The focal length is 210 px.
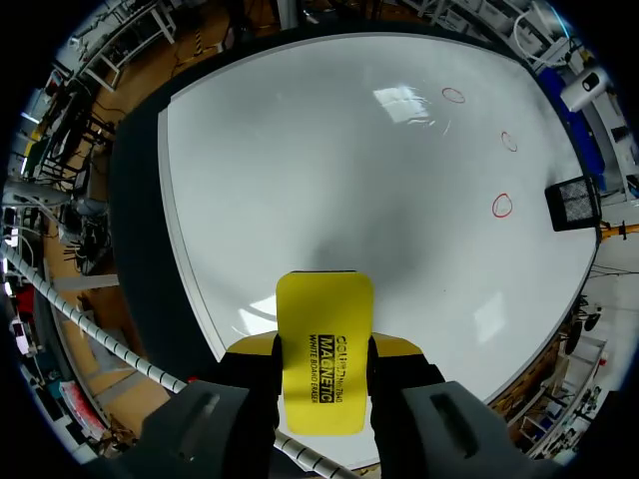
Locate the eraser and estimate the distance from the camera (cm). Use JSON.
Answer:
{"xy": [324, 308], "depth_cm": 9.6}

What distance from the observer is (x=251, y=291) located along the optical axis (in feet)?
0.578

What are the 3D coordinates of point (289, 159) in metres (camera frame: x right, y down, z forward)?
(-0.033, -0.079, 0.183)

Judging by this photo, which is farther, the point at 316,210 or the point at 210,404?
the point at 316,210

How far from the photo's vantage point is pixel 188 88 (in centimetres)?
18.8

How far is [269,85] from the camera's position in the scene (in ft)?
0.616

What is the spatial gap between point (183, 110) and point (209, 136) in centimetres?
8.0

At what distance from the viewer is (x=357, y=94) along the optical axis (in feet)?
0.616

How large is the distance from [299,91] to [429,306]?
0.263 metres

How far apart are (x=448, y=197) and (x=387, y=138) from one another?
3.36 inches

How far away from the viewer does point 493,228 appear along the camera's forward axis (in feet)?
0.596

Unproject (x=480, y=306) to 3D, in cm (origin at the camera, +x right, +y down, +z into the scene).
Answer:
(17.1, 6.9, 17.7)

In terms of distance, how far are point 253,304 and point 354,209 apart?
0.407 ft

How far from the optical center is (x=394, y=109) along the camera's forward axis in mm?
187

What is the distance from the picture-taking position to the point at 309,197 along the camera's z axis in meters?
0.181

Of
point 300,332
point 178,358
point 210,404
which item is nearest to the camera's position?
point 210,404

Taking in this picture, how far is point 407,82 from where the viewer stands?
7.48 inches

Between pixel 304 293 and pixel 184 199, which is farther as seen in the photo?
pixel 184 199
